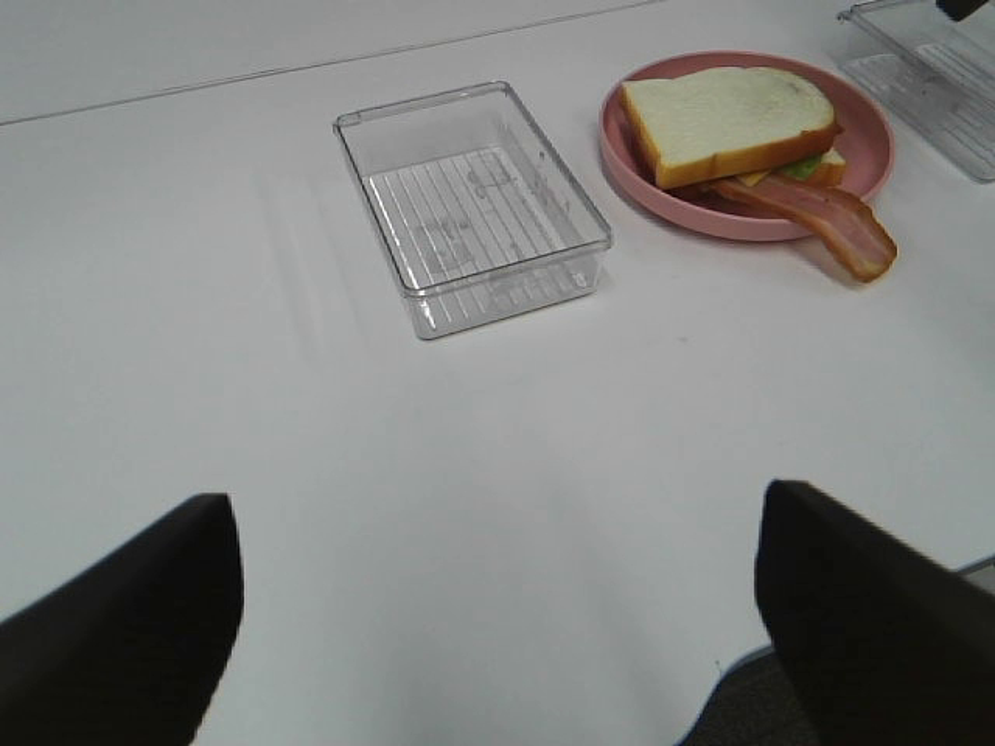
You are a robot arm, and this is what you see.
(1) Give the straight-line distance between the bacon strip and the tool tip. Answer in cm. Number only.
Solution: 44.3
